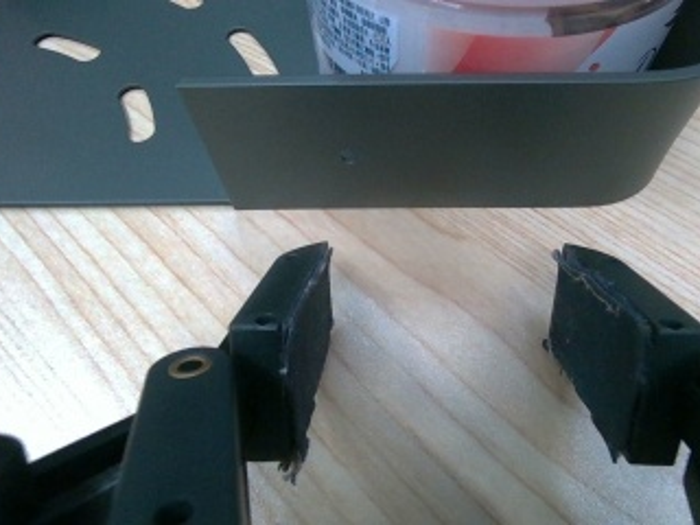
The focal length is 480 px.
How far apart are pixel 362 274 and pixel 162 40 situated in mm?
117

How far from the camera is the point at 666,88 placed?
0.09m

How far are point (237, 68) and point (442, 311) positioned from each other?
0.11m

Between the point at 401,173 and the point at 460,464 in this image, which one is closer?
the point at 460,464

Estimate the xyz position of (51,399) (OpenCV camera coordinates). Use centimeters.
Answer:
(-6.4, 3.0, 10.9)

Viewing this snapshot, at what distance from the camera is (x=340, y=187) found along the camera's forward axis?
11.9 cm

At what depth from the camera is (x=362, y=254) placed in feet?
0.39

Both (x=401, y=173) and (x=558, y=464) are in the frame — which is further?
(x=401, y=173)

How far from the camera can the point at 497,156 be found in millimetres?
107

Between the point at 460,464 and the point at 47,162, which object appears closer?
the point at 460,464

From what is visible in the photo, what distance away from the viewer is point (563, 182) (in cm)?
11.3

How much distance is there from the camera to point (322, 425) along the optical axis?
0.328 feet

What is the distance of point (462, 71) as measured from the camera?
94 millimetres

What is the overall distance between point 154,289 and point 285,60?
8.7 centimetres

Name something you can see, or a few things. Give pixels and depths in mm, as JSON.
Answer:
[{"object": "pink-lidded Dove jar", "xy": [480, 29], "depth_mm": 85}]

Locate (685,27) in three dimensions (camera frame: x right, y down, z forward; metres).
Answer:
(0.080, -0.056, 0.106)

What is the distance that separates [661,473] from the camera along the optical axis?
0.290 ft

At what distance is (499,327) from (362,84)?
6.1 cm
